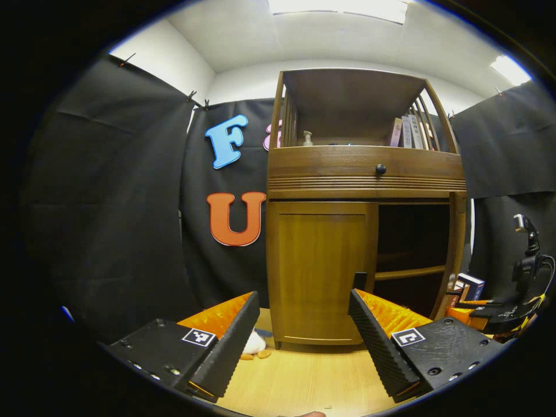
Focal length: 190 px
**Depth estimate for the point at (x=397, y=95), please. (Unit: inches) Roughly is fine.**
20 inches.

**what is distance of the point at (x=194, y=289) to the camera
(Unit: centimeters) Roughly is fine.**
89 centimeters.

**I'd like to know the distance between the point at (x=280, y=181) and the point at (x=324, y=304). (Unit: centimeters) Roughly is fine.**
36 centimeters.

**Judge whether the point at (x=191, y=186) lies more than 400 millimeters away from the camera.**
Yes.

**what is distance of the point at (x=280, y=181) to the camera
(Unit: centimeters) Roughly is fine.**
42 centimeters.

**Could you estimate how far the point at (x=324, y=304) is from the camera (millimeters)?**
390 millimeters.

